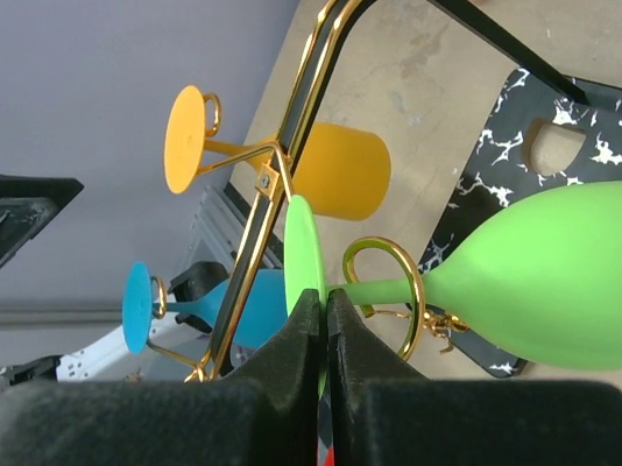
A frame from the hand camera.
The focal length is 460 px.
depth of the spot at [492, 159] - 43.0 centimeters
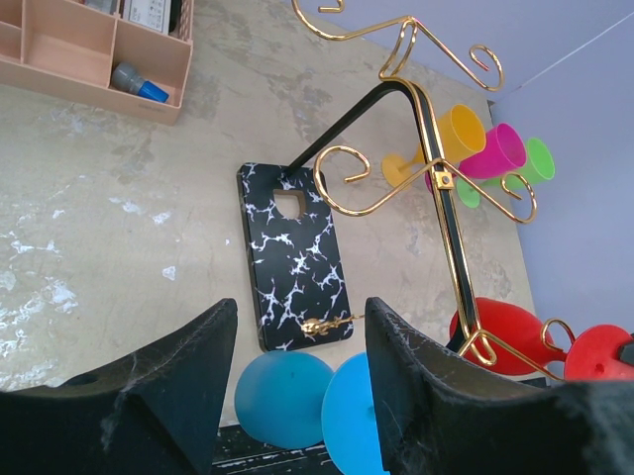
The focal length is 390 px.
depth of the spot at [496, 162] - 65.0 centimeters
